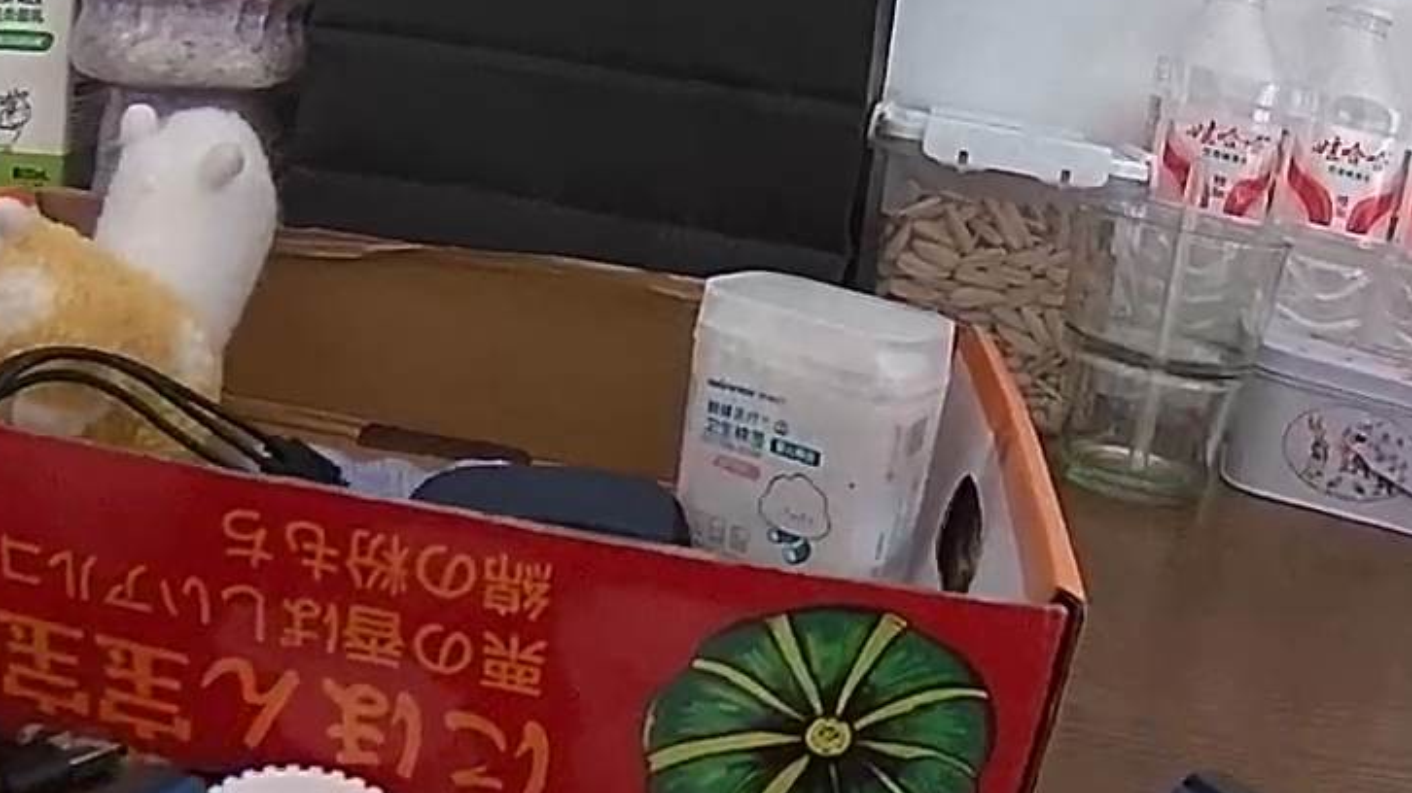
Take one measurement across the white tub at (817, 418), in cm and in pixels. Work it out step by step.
Actual span ≈ 6.7 cm
Edges: (685, 410), (936, 441)
Apparent span = sqrt((936 - 685)^2 + (441 - 410)^2) = 253 px
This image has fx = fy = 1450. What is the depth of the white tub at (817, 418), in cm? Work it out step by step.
Distance = focal length * actual span / apparent span = 1450 * 6.7 / 253 = 38.4 cm
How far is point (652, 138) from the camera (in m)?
0.596
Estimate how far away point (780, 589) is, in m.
0.233
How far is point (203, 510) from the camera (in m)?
0.239
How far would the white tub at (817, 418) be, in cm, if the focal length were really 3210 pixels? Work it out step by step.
Distance = focal length * actual span / apparent span = 3210 * 6.7 / 253 = 85.0 cm
